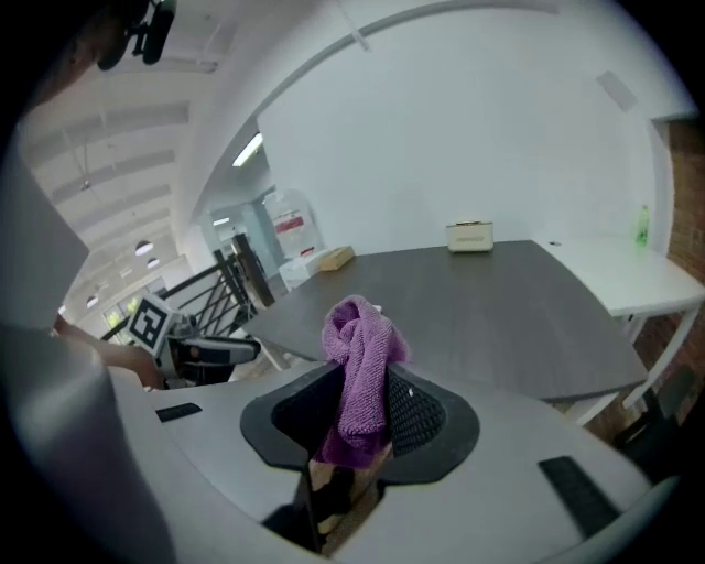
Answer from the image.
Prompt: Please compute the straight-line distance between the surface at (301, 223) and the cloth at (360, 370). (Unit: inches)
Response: Around 42.2 inches.

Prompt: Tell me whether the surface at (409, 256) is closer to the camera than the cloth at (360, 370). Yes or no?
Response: No

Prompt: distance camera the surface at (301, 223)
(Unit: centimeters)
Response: It's roughly 100.4 centimeters from the lens.

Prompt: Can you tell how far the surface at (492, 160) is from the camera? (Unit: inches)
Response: That's 21.2 inches.

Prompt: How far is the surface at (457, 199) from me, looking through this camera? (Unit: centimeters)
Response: About 71.0 centimeters from the camera.

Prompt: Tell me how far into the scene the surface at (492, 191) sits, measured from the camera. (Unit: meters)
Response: The camera is 0.607 meters from the surface at (492, 191).

